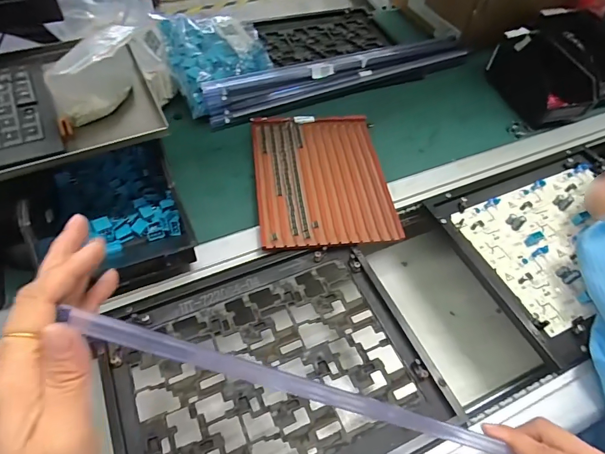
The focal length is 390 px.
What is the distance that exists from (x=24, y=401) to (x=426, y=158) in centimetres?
57.0

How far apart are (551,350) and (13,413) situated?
485mm

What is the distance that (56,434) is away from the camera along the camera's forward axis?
175 mm

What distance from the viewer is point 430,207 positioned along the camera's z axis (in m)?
0.545

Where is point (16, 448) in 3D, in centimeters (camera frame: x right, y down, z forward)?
(-12.8, 9.9, 17.1)

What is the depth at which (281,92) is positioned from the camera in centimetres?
60.9

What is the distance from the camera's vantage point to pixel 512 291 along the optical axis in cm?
48.4

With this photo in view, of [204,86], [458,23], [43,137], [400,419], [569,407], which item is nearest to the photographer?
[400,419]

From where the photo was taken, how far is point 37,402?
0.588ft

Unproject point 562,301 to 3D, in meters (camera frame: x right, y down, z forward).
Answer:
(0.316, 0.090, 0.482)

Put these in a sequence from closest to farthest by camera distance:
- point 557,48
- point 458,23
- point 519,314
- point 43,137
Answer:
1. point 43,137
2. point 519,314
3. point 557,48
4. point 458,23

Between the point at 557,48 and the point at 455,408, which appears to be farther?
the point at 557,48

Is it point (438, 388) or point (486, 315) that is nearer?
point (438, 388)

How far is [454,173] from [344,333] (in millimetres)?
300

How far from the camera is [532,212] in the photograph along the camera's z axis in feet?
1.830

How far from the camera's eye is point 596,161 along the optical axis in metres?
0.612

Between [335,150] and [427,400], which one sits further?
[335,150]

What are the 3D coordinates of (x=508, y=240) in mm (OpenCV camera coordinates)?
(275, 18, 527)

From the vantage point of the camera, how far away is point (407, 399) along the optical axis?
1.334ft

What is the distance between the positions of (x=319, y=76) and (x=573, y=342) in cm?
49.2

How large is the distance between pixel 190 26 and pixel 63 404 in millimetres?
590

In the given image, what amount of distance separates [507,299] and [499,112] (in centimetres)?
37.0

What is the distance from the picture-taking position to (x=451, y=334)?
0.568 metres
